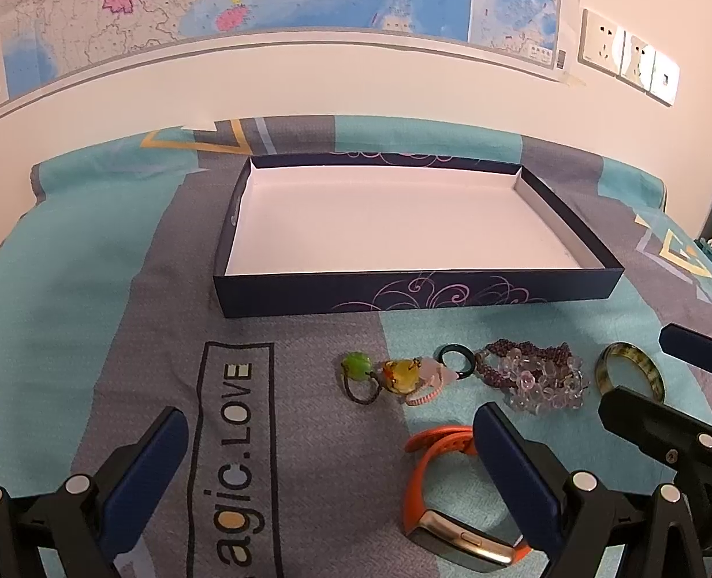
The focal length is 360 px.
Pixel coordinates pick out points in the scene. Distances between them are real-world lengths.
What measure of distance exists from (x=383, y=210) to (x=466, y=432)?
207mm

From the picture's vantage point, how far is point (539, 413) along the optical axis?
166 millimetres

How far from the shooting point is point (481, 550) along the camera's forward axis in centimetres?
9.7

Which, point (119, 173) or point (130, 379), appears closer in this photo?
point (130, 379)

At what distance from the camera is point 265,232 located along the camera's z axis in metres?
0.27

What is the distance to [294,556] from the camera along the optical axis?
10.9 centimetres

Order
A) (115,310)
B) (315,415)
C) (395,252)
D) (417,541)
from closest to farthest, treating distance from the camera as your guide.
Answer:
(417,541)
(315,415)
(115,310)
(395,252)

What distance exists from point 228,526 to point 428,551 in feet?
0.27

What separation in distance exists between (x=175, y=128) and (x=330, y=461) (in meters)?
0.40

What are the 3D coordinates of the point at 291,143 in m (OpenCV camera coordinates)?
(-0.074, -0.173, 0.391)

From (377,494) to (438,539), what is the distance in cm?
3.7

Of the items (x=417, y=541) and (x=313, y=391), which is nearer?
(x=417, y=541)

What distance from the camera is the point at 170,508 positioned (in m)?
0.11

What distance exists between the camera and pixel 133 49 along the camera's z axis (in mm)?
290

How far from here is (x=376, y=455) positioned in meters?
0.15

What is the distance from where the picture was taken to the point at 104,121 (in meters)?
0.34

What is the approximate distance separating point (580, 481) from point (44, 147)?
61.8cm

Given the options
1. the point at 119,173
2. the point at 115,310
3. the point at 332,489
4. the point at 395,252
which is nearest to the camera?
the point at 332,489

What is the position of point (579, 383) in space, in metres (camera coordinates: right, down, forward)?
(0.132, 0.052, 0.172)

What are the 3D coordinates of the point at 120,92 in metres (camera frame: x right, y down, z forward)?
(-0.287, -0.253, 0.321)

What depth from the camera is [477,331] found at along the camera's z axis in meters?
0.21

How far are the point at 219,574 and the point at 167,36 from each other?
18.98 inches

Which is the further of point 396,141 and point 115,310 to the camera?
point 396,141
